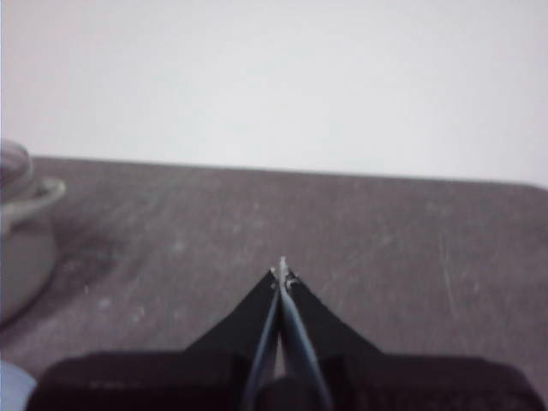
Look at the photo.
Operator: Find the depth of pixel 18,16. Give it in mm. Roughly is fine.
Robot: 694mm.
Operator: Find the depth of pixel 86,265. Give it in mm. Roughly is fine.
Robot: 448mm.
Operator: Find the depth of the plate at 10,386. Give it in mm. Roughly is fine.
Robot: 277mm.
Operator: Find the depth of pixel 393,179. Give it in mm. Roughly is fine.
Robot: 751mm.
